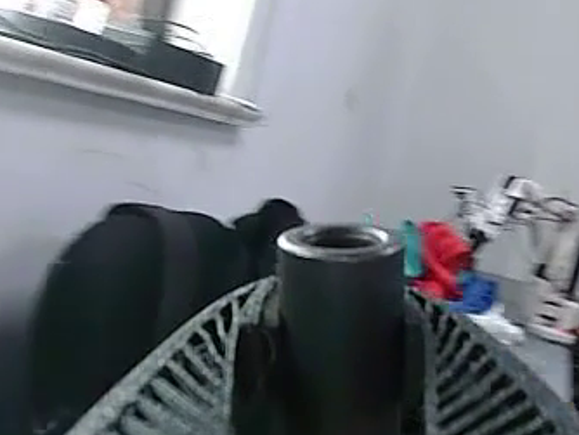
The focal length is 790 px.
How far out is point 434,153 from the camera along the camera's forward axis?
2104mm

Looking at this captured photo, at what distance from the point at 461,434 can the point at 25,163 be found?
0.853 m

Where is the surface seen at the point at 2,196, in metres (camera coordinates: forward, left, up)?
(0.869, 0.300, 0.023)

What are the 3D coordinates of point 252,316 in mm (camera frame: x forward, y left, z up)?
(120, 5, -15)

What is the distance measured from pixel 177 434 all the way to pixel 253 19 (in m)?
1.180

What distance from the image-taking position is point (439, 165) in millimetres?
2099

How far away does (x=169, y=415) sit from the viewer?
10.0 cm

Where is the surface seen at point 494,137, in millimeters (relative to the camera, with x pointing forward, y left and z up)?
(2106, -562, 217)

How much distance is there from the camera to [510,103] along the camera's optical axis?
83.49 inches

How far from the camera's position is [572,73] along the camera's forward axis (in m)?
2.159

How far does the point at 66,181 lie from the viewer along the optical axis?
950 millimetres

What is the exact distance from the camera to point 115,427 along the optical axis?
9.8 centimetres

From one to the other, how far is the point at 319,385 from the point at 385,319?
0.014 metres

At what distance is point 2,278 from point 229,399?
0.847m

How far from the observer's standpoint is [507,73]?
211.9 centimetres

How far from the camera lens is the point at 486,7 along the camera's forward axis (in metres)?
2.153
